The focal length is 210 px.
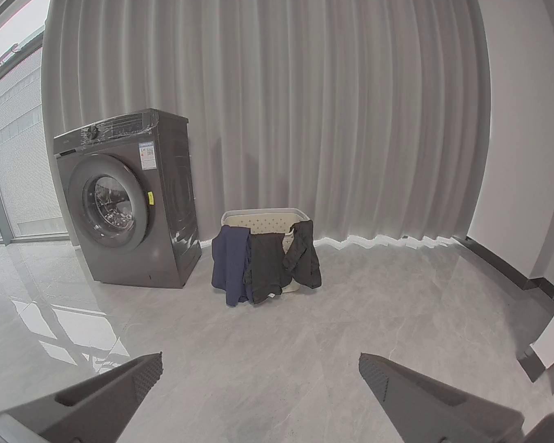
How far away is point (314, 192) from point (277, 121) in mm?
505

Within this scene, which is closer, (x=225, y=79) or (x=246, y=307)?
(x=246, y=307)

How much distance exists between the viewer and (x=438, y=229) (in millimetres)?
1567

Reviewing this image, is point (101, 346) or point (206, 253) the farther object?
point (206, 253)

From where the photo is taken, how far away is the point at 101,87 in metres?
1.023

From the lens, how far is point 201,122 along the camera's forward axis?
1.247 metres

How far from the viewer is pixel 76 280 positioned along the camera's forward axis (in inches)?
37.88

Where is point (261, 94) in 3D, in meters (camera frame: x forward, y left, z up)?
(1.161, 0.079, 0.742)

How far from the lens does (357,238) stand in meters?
1.605

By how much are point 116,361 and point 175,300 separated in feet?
1.300

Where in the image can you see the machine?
(125, 198)

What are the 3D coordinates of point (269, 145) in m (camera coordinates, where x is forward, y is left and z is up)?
(1.303, 0.040, 0.471)

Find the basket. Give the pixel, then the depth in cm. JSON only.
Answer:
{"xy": [262, 222], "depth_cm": 109.4}

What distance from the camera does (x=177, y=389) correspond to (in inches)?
19.35

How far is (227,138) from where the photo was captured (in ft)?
4.136

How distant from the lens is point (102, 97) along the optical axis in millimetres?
1047

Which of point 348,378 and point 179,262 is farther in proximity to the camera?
point 179,262

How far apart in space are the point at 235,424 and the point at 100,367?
0.540 m

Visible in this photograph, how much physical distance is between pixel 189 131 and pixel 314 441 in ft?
5.071
